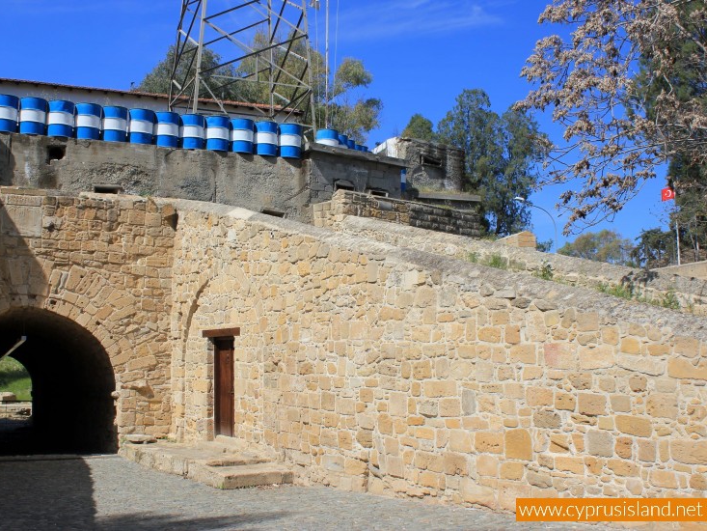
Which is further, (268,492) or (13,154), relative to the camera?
(13,154)

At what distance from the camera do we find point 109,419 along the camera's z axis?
12.9 m

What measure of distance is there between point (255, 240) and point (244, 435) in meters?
2.50

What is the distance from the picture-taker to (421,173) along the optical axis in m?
21.5

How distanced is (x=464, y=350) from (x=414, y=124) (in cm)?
2879

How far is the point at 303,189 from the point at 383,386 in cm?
836

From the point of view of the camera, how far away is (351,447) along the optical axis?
8.18 m

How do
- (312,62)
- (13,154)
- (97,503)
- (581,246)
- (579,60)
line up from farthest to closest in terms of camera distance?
(581,246), (312,62), (13,154), (579,60), (97,503)

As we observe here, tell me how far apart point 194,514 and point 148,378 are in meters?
5.53

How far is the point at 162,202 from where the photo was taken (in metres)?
12.7

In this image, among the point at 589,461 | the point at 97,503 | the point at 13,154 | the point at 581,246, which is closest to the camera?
the point at 589,461

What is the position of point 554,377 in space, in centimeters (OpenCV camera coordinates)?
(153, 86, 628)

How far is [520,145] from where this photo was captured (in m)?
29.9

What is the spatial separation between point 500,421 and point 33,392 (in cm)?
1780

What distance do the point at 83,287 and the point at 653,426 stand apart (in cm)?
884

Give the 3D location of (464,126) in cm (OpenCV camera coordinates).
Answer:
(422, -527, 3123)

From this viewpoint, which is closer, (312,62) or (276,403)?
(276,403)

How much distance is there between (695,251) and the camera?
23.8 meters

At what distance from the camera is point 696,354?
5531 mm

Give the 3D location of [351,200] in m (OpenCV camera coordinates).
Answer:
(-0.04, -1.14, 14.31)

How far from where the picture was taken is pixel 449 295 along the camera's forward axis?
23.4 feet

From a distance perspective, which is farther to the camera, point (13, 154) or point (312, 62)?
point (312, 62)

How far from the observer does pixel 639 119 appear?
9.12 metres
